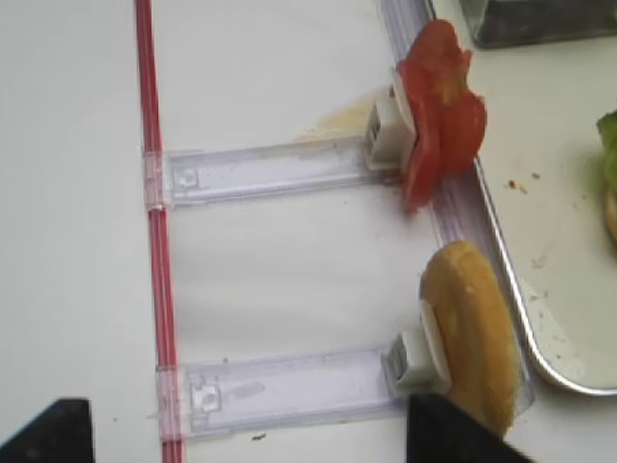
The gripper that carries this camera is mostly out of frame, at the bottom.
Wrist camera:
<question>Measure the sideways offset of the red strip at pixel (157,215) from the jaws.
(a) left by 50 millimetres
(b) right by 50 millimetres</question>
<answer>(a) left by 50 millimetres</answer>
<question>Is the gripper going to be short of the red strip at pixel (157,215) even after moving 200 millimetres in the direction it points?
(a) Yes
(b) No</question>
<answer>(a) Yes</answer>
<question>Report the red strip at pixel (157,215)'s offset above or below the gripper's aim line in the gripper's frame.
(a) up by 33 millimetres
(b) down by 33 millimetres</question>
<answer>(b) down by 33 millimetres</answer>
